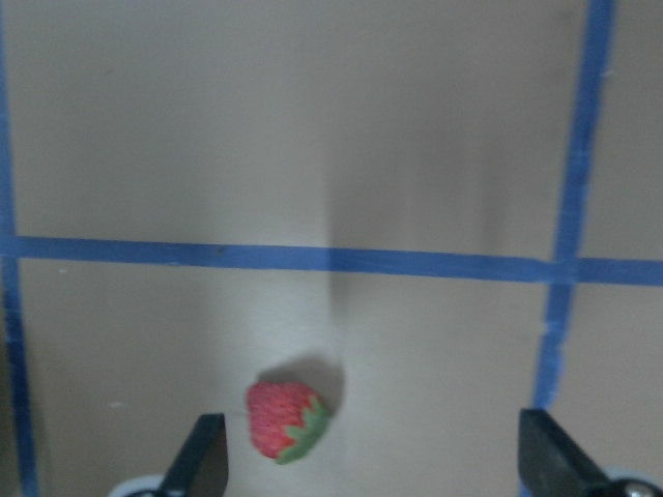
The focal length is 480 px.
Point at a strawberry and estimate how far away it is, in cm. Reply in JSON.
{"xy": [288, 414], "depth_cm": 18.6}
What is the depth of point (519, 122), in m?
0.178
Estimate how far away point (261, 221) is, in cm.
19.8
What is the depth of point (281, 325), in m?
0.205
